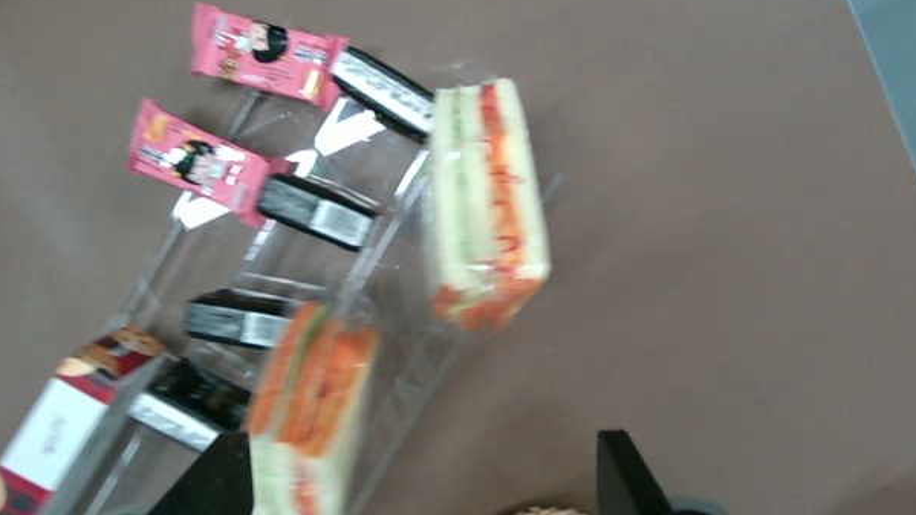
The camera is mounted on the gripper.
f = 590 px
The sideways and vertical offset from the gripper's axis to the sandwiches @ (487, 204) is 0.019 m to the right and 0.050 m up.
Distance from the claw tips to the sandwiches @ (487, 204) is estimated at 0.155 m.
